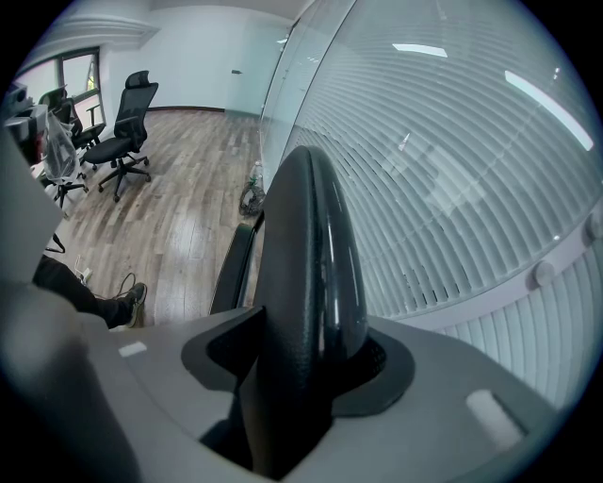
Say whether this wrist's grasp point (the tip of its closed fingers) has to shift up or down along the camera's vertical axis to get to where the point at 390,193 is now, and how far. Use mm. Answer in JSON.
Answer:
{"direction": "up", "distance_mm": 158}

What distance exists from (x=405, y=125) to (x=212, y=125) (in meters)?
3.932

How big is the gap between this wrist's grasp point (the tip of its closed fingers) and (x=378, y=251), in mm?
290

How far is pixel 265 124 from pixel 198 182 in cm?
167.9

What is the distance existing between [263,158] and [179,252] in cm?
167.4

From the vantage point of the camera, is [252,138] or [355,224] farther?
[252,138]

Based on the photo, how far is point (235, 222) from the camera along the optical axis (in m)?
1.213

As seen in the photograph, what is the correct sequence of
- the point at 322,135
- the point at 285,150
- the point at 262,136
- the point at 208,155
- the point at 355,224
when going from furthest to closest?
the point at 262,136, the point at 208,155, the point at 285,150, the point at 322,135, the point at 355,224

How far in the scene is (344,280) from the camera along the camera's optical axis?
6.8 centimetres

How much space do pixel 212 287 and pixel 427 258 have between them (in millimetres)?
1082

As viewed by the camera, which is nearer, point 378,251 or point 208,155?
point 378,251

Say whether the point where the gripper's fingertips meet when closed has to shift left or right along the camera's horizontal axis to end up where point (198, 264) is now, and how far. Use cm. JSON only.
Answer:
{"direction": "left", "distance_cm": 71.9}

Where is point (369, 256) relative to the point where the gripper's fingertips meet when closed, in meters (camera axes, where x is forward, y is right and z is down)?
(0.235, 0.187, -0.013)

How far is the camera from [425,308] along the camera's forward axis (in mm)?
203

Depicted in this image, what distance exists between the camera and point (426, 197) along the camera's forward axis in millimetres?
206

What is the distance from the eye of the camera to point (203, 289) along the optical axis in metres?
0.826

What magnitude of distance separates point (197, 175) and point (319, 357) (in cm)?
198.1

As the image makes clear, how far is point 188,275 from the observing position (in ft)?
2.721

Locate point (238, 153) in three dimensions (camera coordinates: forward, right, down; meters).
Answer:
(1.957, -0.953, -1.377)

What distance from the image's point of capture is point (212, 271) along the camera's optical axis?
912mm

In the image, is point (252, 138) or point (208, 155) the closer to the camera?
point (208, 155)

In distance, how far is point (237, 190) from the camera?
146.3 cm

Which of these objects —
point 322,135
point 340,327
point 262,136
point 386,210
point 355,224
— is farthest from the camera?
point 262,136

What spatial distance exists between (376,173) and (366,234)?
158 mm

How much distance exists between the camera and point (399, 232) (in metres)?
0.268

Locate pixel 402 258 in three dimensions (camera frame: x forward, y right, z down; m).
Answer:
(0.260, 0.216, 0.038)

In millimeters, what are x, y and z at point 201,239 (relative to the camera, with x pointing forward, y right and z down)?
(1011, -782, -11)
